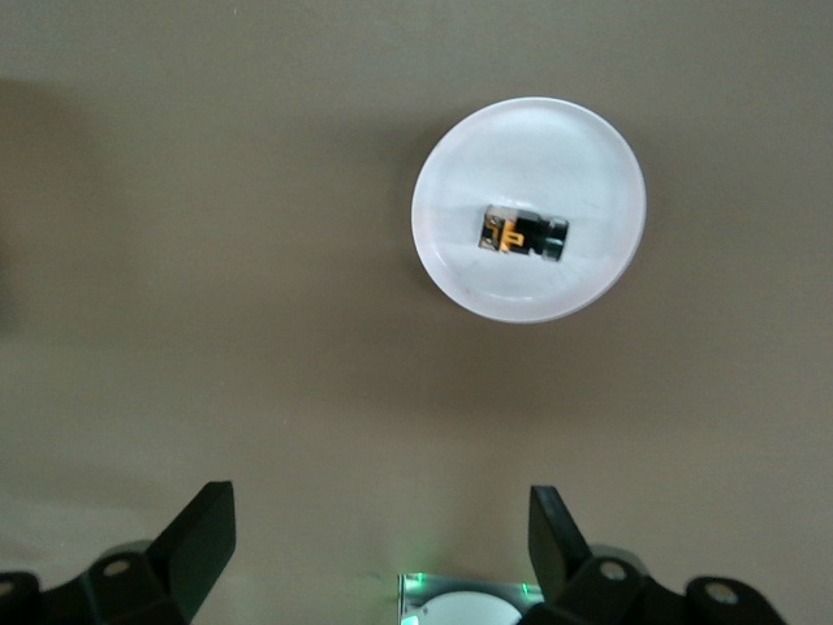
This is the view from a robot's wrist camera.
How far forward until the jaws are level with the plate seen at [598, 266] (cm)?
27.2 cm.

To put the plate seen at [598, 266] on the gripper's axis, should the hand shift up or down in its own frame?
Up.

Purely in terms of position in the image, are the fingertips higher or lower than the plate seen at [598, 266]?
Lower.

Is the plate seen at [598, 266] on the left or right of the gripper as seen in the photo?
Right.

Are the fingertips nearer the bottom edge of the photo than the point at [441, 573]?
No.

